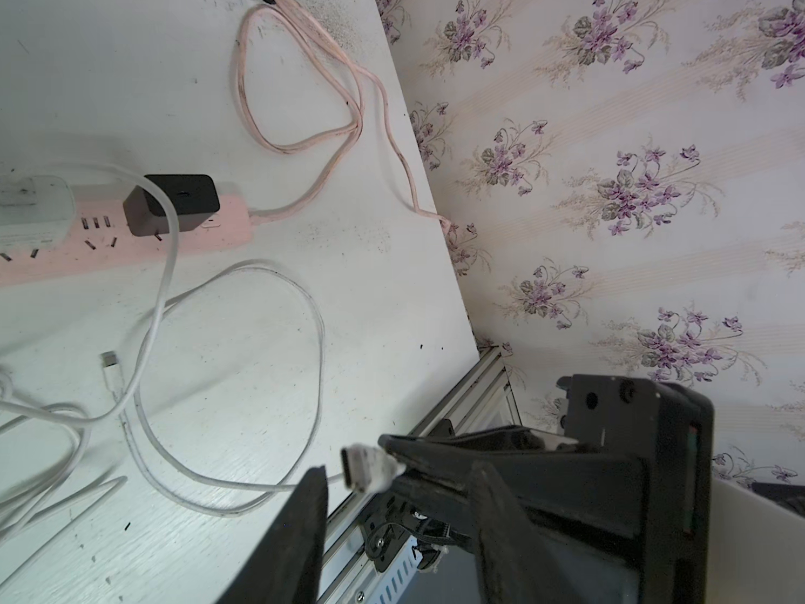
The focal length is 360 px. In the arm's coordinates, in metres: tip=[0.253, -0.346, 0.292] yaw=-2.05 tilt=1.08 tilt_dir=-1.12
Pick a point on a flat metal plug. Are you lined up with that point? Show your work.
Flat metal plug: pixel (357, 467)
Spot straight below the gripper: (363, 475)
Gap right in the image ≈ -0.001 m
Gap up in the image ≈ 0.003 m
Image right, in the arm's axes = (cos(yaw), sin(yaw)) = (cos(-2.05), sin(-2.05)) = (-0.461, -0.887)
Image up, in the arm's axes = (-sin(yaw), cos(yaw)) = (0.887, -0.461)
Move = gap right × image right + gap up × image up = -0.001 × (-0.461, -0.887) + 0.003 × (0.887, -0.461) = (0.003, 0.000) m
New position = tip + move = (0.253, -0.346) + (0.003, 0.000) = (0.256, -0.346) m
Length of the move = √(0.003² + 0.000²) = 0.003 m
Lined up (within 0.02 m)? 0.003 < 0.02, so yes
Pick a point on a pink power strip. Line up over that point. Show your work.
Pink power strip: pixel (74, 249)
Spot straight below the gripper: (363, 475)
Gap right in the image ≈ -0.057 m
Gap up in the image ≈ 0.114 m
Image right, in the arm's axes = (cos(yaw), sin(yaw)) = (cos(-2.05), sin(-2.05)) = (-0.461, -0.887)
Image up, in the arm's axes = (-sin(yaw), cos(yaw)) = (0.887, -0.461)
Move = gap right × image right + gap up × image up = -0.057 × (-0.461, -0.887) + 0.114 × (0.887, -0.461) = (0.127, -0.002) m
New position = tip + move = (0.253, -0.346) + (0.127, -0.002) = (0.380, -0.348) m
Length of the move = √(0.127² + (-0.002)²) = 0.127 m
Lined up to begin with (within 0.02 m)? 0.127 ≥ 0.02, so no
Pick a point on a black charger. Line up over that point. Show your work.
Black charger: pixel (197, 198)
Spot straight below the gripper: (363, 475)
Gap right in the image ≈ -0.003 m
Gap up in the image ≈ 0.154 m
Image right, in the arm's axes = (cos(yaw), sin(yaw)) = (cos(-2.05), sin(-2.05)) = (-0.461, -0.887)
Image up, in the arm's axes = (-sin(yaw), cos(yaw)) = (0.887, -0.461)
Move = gap right × image right + gap up × image up = -0.003 × (-0.461, -0.887) + 0.154 × (0.887, -0.461) = (0.138, -0.068) m
New position = tip + move = (0.253, -0.346) + (0.138, -0.068) = (0.391, -0.414) m
Length of the move = √(0.138² + (-0.068)²) = 0.154 m
Lined up to begin with (within 0.02 m)? 0.154 ≥ 0.02, so no
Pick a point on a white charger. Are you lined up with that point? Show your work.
White charger: pixel (12, 214)
Spot straight below the gripper: (363, 475)
Gap right in the image ≈ -0.088 m
Gap up in the image ≈ 0.107 m
Image right, in the arm's axes = (cos(yaw), sin(yaw)) = (cos(-2.05), sin(-2.05)) = (-0.461, -0.887)
Image up, in the arm's axes = (-sin(yaw), cos(yaw)) = (0.887, -0.461)
Move = gap right × image right + gap up × image up = -0.088 × (-0.461, -0.887) + 0.107 × (0.887, -0.461) = (0.135, 0.029) m
New position = tip + move = (0.253, -0.346) + (0.135, 0.029) = (0.388, -0.317) m
Length of the move = √(0.135² + 0.029²) = 0.138 m
Lined up (within 0.02 m)? 0.138 ≥ 0.02, so no
